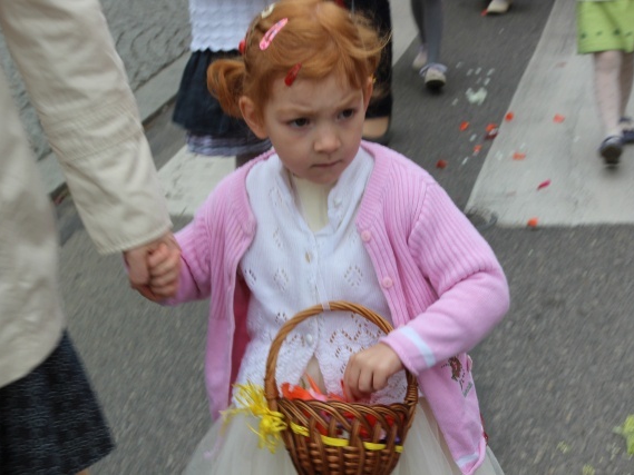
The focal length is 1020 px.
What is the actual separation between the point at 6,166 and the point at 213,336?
2.87 ft

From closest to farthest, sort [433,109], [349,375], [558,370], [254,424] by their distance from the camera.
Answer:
[349,375]
[254,424]
[558,370]
[433,109]

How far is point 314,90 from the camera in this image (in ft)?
6.75

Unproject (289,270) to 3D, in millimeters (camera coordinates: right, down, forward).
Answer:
(-61, 73, 2221)

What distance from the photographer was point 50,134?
1.84 m

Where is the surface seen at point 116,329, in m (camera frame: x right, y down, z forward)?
(-0.84, 0.39, 4.25)

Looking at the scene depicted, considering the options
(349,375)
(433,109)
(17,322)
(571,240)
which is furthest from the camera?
(433,109)

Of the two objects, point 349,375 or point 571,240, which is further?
point 571,240

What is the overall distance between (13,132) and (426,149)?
387cm

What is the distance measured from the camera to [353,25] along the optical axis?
2166mm

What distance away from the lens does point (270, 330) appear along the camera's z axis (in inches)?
90.8

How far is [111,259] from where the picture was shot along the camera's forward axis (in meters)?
4.88

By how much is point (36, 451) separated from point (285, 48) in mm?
918

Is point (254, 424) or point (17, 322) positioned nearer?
point (17, 322)

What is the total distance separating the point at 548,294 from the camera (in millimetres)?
3915

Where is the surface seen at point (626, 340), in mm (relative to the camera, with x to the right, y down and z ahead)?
(1088, 364, 3581)

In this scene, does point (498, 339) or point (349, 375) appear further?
point (498, 339)

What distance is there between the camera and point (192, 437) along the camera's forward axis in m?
3.49

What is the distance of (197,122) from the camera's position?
3551mm

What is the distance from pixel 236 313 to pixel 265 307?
125 mm

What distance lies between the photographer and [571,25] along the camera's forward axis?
7013mm

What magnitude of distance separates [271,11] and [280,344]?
2.35ft

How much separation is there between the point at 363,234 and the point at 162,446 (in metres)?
1.65
